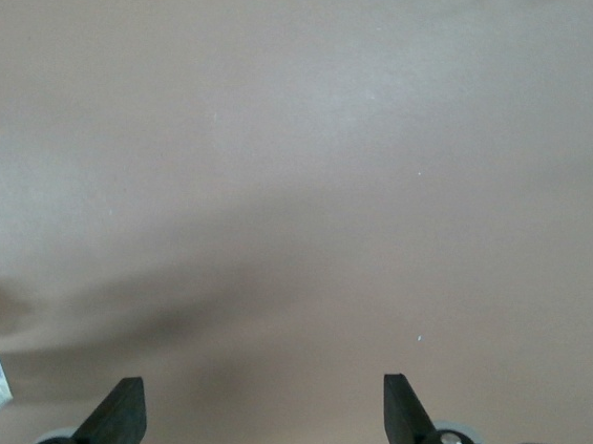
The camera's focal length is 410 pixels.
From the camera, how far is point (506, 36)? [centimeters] Around 48.1 cm.
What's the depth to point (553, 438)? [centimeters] Around 58.1 cm.
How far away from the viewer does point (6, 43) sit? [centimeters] Around 49.5 cm.
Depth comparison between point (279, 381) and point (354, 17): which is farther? Point (279, 381).
